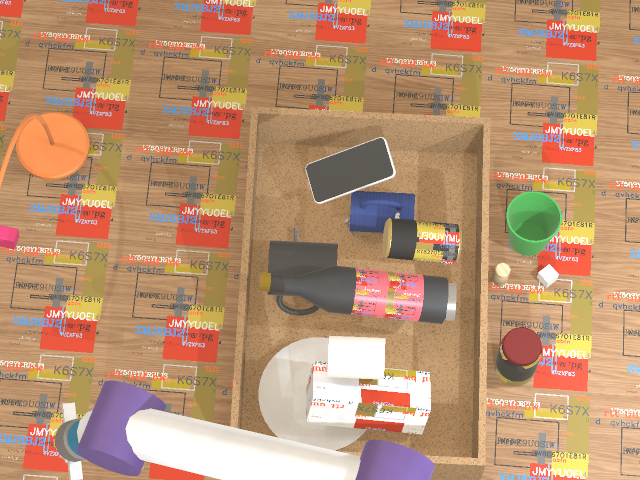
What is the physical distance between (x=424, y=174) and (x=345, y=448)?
506 mm

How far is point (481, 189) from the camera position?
3193 millimetres

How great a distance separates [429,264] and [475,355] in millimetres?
189

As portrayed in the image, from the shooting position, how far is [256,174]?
327.9 cm

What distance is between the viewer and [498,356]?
312.2 centimetres

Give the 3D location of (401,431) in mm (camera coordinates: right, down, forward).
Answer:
(131, 308, 3102)

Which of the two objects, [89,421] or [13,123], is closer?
[89,421]

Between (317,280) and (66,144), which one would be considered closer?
(317,280)

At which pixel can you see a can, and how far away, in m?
(422,241), 3.136 m

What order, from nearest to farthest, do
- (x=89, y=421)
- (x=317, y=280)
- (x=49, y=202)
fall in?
1. (x=89, y=421)
2. (x=317, y=280)
3. (x=49, y=202)

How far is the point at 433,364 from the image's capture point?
3181 millimetres

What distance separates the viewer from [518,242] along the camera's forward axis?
3.20 metres

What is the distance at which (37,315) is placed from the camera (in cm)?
320.8

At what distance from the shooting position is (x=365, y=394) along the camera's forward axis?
305.0 cm

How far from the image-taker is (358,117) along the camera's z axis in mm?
3220

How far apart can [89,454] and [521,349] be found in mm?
769

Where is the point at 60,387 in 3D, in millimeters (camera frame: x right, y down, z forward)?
(-425, 242, 3161)

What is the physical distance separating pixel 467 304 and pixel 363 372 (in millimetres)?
288

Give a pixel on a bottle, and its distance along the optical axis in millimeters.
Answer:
(366, 292), 3069 millimeters
